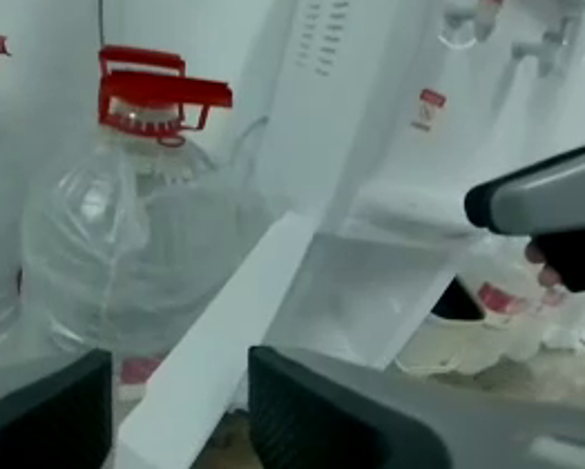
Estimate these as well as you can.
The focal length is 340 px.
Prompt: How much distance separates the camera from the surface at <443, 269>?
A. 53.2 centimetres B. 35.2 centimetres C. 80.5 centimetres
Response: A.

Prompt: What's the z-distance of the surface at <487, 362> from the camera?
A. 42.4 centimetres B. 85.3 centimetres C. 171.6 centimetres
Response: B.

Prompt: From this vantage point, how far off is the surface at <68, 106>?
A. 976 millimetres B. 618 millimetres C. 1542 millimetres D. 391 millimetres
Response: D.

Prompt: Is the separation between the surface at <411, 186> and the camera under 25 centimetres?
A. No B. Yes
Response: A.

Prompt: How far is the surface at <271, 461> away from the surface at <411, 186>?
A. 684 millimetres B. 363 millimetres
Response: B.

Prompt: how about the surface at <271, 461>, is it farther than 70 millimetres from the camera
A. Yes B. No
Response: A.

